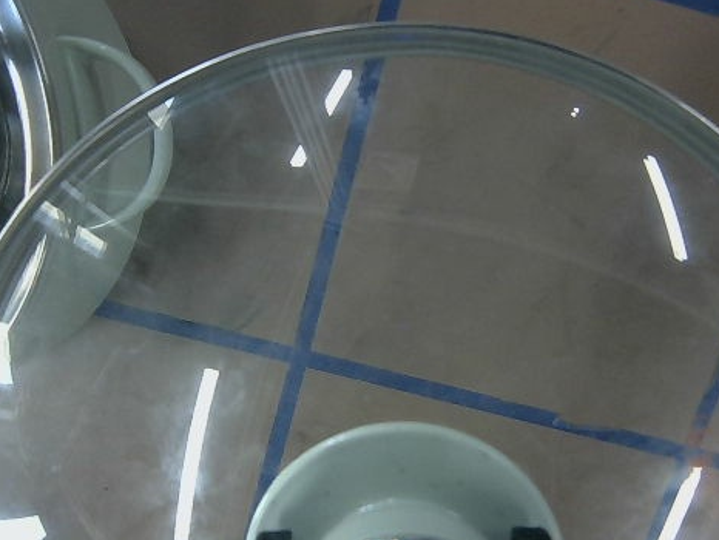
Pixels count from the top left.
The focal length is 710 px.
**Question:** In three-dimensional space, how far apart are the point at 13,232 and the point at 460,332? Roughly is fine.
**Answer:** Approx. 25 centimeters

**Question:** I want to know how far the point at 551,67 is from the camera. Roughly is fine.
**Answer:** Approx. 20 centimeters

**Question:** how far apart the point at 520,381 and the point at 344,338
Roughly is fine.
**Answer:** Approx. 11 centimeters

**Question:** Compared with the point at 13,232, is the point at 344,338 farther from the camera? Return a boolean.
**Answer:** True

